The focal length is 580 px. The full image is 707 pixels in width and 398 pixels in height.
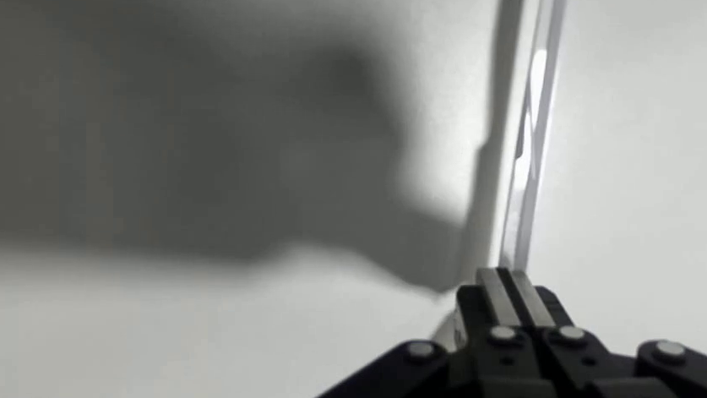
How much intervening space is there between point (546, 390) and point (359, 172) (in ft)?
0.232

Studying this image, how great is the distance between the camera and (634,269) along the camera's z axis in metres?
0.205

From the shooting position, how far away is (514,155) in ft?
0.520

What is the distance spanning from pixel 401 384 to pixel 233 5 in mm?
79

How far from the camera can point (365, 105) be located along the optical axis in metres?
0.136

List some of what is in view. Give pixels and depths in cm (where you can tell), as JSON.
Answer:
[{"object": "clear plastic utensil", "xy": [535, 115]}, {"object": "white worktop", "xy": [701, 102], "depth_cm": 17.2}]

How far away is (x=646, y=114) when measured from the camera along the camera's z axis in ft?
0.548

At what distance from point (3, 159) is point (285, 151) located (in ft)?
0.181

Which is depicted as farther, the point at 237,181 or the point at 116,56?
the point at 237,181

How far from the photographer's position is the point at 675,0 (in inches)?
5.90

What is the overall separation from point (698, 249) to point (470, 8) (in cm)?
14.7

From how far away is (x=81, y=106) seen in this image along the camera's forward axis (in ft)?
0.383

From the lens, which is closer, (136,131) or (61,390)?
(136,131)

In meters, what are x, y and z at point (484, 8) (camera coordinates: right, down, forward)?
(0.030, -0.043, 0.134)

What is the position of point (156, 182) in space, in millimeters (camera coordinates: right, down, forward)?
(-43, -3, 129)

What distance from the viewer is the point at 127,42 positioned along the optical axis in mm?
113

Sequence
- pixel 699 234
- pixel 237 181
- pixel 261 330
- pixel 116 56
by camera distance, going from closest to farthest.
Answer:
pixel 116 56
pixel 237 181
pixel 261 330
pixel 699 234

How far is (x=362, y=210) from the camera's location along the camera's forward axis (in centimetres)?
15.1
